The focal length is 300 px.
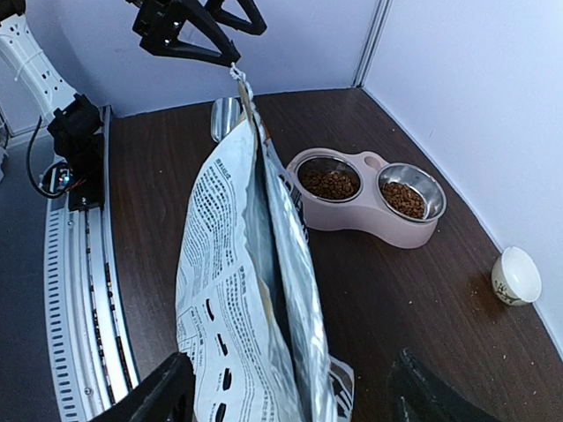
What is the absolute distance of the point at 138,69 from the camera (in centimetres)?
58.9

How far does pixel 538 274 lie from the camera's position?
42.5 centimetres

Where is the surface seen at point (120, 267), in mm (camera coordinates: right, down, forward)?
(-243, 86, 402)

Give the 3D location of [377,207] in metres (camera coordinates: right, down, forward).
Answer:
(0.158, -0.006, 0.478)

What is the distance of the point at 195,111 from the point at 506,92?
688 mm

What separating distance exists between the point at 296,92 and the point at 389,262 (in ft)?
1.676

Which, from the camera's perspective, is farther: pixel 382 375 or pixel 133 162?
pixel 133 162

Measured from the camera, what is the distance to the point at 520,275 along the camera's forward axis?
0.450 metres

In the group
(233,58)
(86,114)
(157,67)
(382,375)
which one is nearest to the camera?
(233,58)

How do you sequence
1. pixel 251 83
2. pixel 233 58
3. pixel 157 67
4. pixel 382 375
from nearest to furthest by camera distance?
1. pixel 233 58
2. pixel 382 375
3. pixel 157 67
4. pixel 251 83

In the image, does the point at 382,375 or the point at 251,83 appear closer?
the point at 382,375

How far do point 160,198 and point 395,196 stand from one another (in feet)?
1.375

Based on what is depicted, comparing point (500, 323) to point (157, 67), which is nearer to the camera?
point (500, 323)

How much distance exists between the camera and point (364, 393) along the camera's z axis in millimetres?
344

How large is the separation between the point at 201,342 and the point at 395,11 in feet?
2.835

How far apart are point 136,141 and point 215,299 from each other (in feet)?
1.586

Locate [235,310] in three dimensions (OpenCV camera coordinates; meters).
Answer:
(-0.031, 0.067, 0.192)

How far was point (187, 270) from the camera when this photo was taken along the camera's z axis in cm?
27.4

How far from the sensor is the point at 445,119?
2.057 ft

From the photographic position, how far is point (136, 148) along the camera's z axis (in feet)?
1.817

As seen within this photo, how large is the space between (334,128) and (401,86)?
25.3 centimetres

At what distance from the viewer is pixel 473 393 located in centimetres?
34.5

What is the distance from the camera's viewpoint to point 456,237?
1.758 feet
